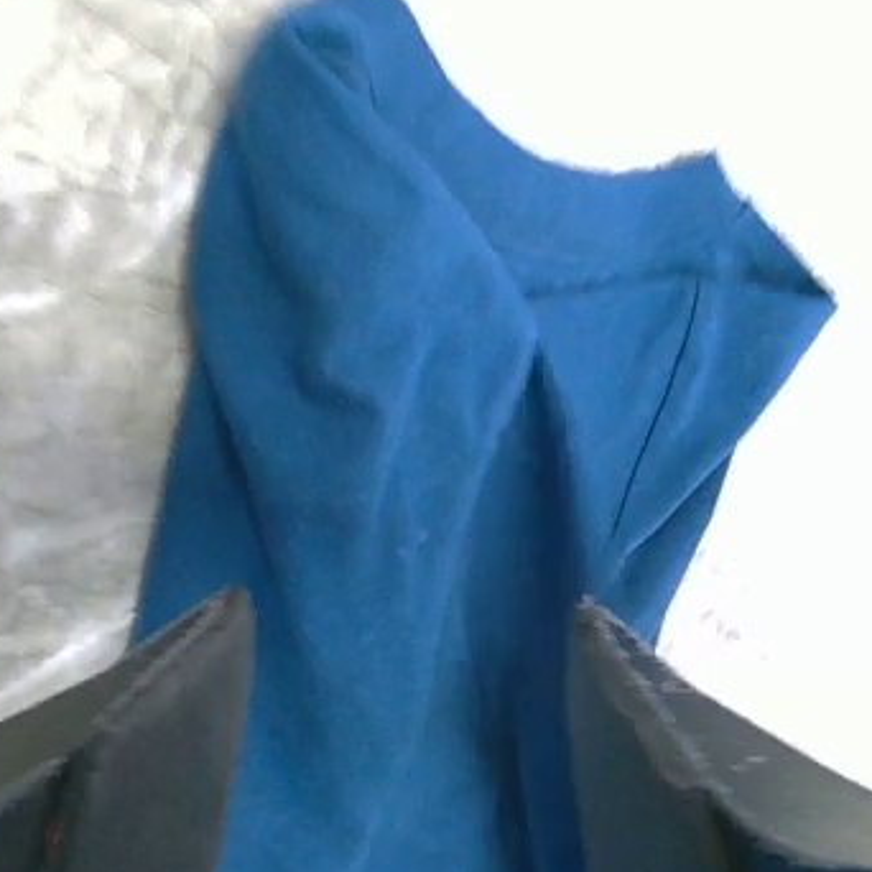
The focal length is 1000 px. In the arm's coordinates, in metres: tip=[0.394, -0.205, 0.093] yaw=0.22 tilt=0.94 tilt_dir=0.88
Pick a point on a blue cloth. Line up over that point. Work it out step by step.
Blue cloth: at (488, 363)
Where the gripper would land: (131, 494)
Offset right in the image ~ 0.084 m
Offset up in the image ~ 0.017 m
Image right, in the arm's axes = (cos(yaw), sin(yaw)) = (cos(0.22), sin(0.22)) = (0.976, 0.218)
Image up, in the arm's axes = (-sin(yaw), cos(yaw)) = (-0.218, 0.976)
Move = offset right * image right + offset up * image up = 0.084 * (0.976, 0.218) + 0.017 * (-0.218, 0.976) = (0.078, 0.035) m
Target = tip + move = (0.394, -0.205) + (0.078, 0.035) = (0.472, -0.170) m
Length of the move = sqrt(0.078**2 + 0.035**2) = 0.085 m
Lined up before moving (within 0.02 m)? 0.085 >= 0.02, so no
